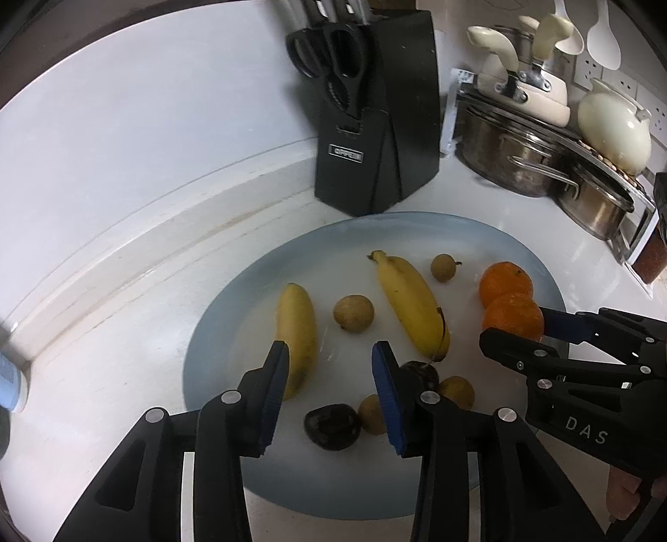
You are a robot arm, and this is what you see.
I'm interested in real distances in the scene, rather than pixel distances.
(1) The spot at (378, 448) from the spot at (523, 190), distance? Reply in plain English.
Solution: Going straight from the spot at (378, 448) to the spot at (523, 190) covers 42.8 centimetres.
(2) What's the length of the vector from the spot at (219, 385) to the spot at (314, 76)? Reply in plain English.
Solution: Taking depth into account, the spot at (219, 385) and the spot at (314, 76) are 25.9 centimetres apart.
(3) Please determine how far apart the spot at (519, 466) and the spot at (241, 346) are. Reply in plain English.
Solution: From the spot at (519, 466) to the spot at (241, 346) it is 17.1 centimetres.
